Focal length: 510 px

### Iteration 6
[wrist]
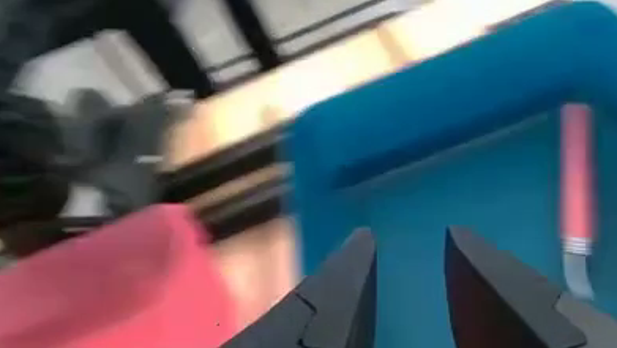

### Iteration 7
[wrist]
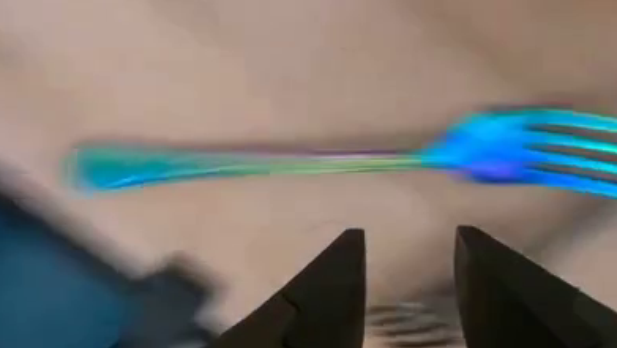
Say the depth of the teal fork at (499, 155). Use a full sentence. The estimated depth of the teal fork at (499, 155) from the camera is 143 mm.
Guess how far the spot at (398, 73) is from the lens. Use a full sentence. From the lens, the spot at (398, 73) is about 143 mm away.
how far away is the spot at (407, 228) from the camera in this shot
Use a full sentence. The spot at (407, 228) is at a depth of 165 mm.
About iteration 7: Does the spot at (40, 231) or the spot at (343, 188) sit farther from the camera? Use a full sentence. Of the spot at (40, 231) and the spot at (343, 188), the one with the larger depth is the spot at (40, 231).
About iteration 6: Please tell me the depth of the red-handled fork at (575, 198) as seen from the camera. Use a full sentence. The z-distance from the camera to the red-handled fork at (575, 198) is 232 mm.
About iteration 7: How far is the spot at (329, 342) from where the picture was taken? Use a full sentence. The picture puts the spot at (329, 342) at a depth of 61 mm.
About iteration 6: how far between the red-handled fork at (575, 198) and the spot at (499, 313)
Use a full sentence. distance from the red-handled fork at (575, 198) to the spot at (499, 313) is roughly 187 mm
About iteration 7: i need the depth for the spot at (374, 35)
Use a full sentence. The distance between the lens and the spot at (374, 35) is 140 mm.
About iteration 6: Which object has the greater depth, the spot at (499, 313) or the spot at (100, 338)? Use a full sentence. Seen from the camera, of the spot at (499, 313) and the spot at (100, 338) the further one is the spot at (100, 338).
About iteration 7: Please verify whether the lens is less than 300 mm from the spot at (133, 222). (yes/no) Yes.
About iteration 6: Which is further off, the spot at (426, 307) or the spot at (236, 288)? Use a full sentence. Comparing the spot at (236, 288) and the spot at (426, 307), the more distant object is the spot at (236, 288).
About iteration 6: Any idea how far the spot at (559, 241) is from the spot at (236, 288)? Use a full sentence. As the crow flies, the spot at (559, 241) to the spot at (236, 288) is 181 mm.
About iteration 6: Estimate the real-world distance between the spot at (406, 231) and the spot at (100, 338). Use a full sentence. Measured point to point, the spot at (406, 231) and the spot at (100, 338) are 196 mm apart.
